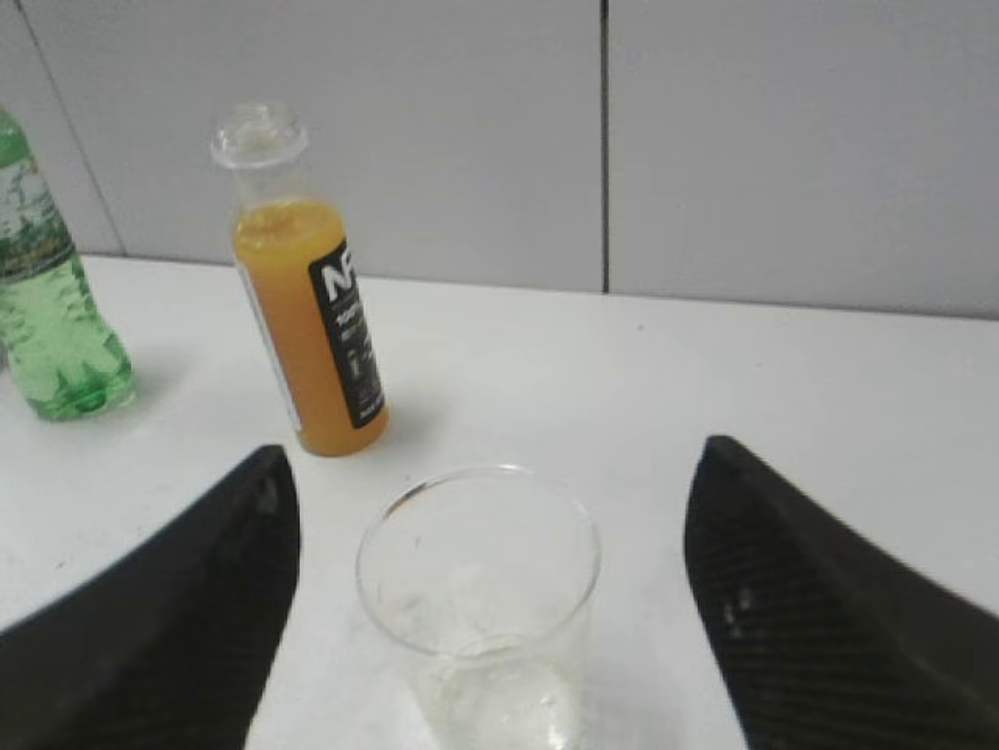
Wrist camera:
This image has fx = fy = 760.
- L/R offset from the fingertips to the cup at 479,600 (cm; use signs: + is right): -0.4
- the cup at 479,600 forward separation from the gripper tips along the gripper's axis (cm): 14.4
